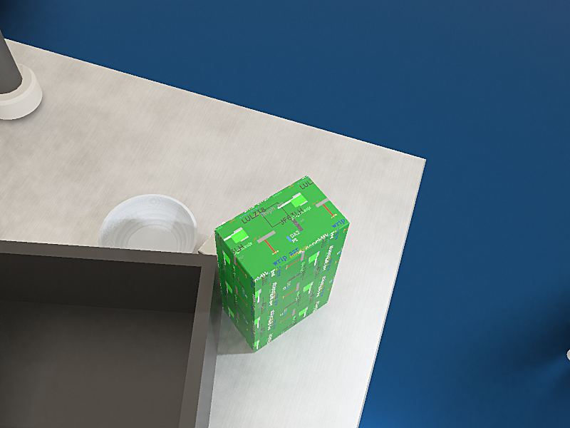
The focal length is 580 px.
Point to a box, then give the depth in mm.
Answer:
(279, 260), 478 mm

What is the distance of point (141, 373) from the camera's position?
597mm

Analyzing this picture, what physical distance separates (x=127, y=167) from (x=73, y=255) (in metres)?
0.221

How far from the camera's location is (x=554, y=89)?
1.788m

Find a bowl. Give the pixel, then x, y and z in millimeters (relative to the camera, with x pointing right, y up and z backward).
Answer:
(149, 225), at (-160, -14, -687)

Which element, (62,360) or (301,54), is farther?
(301,54)

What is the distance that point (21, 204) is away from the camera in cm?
69.9

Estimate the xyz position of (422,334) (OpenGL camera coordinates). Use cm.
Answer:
(32.1, -27.9, -135.2)

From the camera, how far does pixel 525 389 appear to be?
129.6cm

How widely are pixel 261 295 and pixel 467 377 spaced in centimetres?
95.9

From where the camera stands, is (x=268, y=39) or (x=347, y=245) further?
(x=268, y=39)

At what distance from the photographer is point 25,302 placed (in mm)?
631

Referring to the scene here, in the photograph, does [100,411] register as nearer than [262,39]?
Yes

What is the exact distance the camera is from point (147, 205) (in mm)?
682

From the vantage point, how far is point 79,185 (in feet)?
2.351

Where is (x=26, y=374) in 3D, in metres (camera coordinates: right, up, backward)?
(-0.263, -0.163, -0.591)

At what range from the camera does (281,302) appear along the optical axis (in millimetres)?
546

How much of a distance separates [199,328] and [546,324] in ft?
3.709

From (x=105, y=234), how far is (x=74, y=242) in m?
0.049
